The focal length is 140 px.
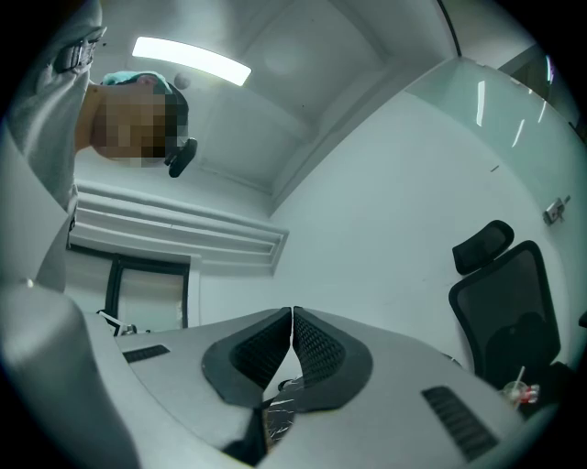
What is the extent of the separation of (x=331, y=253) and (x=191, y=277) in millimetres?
1404

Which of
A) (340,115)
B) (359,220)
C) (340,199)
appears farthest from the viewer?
(340,115)

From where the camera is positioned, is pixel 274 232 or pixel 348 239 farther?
pixel 274 232

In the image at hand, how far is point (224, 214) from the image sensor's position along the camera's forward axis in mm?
1242

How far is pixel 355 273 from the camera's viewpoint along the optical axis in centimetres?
98.0

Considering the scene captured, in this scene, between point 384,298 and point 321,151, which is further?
point 321,151

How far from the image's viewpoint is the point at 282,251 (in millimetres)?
1761

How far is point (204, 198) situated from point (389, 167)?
6.849 feet

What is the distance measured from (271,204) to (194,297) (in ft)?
6.015

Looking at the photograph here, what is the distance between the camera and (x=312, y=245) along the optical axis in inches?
54.35

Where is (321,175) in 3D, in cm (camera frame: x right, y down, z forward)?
(31.5, -67.8, 144.6)

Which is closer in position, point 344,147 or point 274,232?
point 344,147

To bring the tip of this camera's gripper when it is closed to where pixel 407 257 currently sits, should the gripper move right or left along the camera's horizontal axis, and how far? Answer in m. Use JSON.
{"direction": "right", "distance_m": 0.724}

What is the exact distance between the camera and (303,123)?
1638 mm

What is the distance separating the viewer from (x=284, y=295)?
1563 millimetres

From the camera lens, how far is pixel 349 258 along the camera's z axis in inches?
40.89

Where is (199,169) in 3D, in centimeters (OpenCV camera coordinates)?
(-144.5, -104.5, 177.9)

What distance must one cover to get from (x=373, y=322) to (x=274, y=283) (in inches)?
50.02

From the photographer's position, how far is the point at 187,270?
55.09 inches

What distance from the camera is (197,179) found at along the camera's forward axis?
1690 millimetres

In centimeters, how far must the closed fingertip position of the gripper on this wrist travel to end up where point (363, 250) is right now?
101.0

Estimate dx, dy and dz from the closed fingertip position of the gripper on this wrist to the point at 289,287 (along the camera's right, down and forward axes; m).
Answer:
(-0.035, 0.530, 1.424)

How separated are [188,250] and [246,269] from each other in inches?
28.38

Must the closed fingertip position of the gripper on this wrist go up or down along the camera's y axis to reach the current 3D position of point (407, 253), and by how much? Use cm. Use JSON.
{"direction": "down", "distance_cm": 5.3}

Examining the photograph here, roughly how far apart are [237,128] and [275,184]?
1.137m

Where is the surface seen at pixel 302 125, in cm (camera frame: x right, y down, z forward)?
(13.1, -157.8, 166.5)

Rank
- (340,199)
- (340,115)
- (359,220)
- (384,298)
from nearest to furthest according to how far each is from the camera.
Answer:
(384,298)
(359,220)
(340,199)
(340,115)
